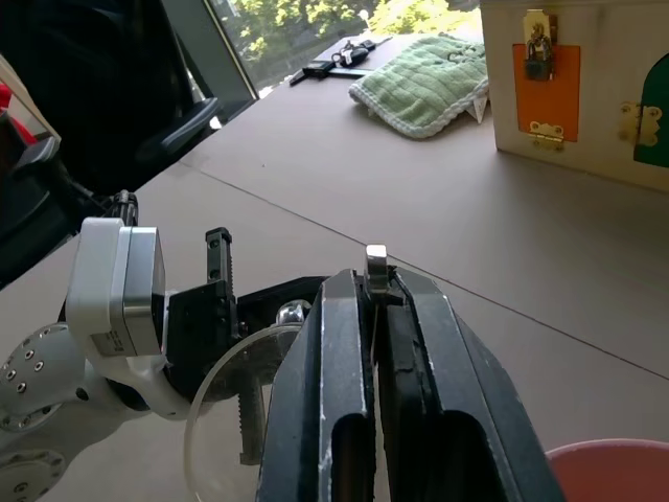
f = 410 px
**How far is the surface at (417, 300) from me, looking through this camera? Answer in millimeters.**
78 mm

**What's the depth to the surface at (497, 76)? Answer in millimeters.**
318 mm

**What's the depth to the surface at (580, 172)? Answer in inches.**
12.3 in

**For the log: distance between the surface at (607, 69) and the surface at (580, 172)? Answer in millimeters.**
81 mm

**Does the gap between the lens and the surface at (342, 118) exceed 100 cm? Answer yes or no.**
No

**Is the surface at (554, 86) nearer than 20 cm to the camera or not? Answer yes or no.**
No

